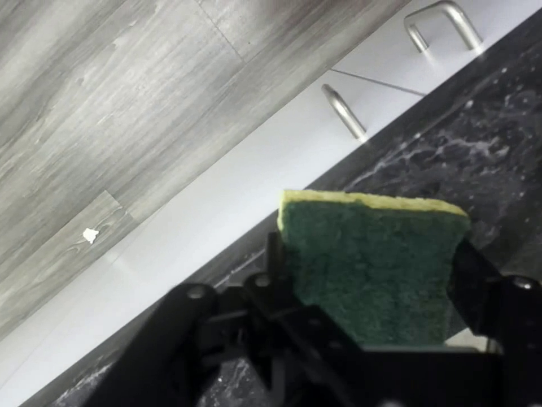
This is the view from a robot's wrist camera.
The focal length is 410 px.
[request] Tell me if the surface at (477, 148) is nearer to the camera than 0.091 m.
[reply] nope
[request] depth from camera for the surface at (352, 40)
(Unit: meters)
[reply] 0.998
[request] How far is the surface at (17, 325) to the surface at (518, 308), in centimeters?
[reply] 156.8
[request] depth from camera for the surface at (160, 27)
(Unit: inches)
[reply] 40.2
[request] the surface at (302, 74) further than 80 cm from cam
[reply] yep
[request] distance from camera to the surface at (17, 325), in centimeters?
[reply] 135.7
